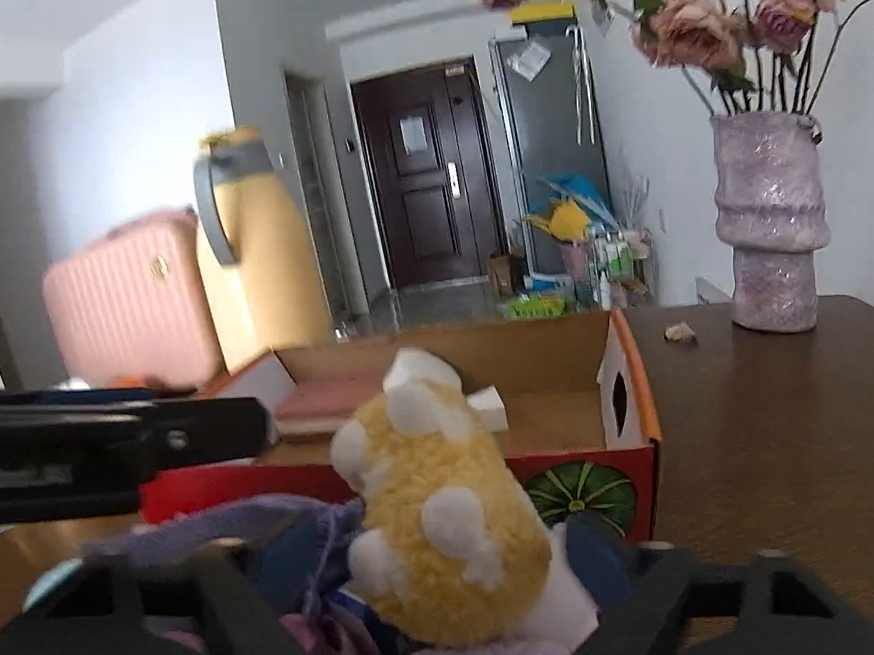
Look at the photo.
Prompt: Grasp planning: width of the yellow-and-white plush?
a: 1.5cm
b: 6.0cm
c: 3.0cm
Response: b

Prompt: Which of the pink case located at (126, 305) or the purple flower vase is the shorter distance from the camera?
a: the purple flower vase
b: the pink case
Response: a

